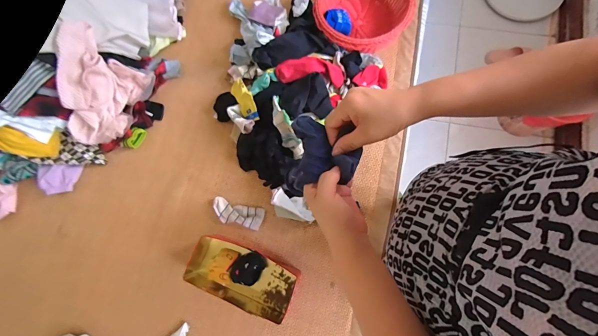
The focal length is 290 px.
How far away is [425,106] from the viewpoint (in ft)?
1.092

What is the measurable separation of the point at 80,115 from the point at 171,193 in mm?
351

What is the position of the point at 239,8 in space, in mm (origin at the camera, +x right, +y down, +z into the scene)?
(-193, -521, 940)

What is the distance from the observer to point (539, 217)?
0.205 m

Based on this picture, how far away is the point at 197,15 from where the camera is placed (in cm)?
96.6

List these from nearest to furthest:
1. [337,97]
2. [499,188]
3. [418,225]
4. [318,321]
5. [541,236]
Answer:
1. [541,236]
2. [499,188]
3. [418,225]
4. [318,321]
5. [337,97]

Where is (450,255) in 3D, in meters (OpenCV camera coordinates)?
(0.165, 0.095, 0.314)

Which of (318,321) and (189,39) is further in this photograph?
(189,39)

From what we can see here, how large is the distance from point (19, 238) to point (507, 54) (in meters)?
1.986

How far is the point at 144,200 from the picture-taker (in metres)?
0.873

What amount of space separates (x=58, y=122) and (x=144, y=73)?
29.6cm

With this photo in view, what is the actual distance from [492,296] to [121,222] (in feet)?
3.097

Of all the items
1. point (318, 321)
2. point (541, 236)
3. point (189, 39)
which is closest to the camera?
point (541, 236)

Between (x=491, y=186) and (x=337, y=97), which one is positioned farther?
(x=337, y=97)

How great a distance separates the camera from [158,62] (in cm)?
94.1

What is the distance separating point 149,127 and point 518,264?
0.976 metres

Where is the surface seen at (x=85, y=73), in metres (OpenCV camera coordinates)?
(-0.607, -0.269, 0.820)

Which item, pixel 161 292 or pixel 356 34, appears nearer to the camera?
pixel 161 292

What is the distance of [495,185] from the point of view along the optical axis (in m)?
0.322

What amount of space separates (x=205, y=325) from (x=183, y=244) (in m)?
0.232

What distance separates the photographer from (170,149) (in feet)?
2.967

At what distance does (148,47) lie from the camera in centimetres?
95.5

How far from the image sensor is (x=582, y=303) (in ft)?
0.547
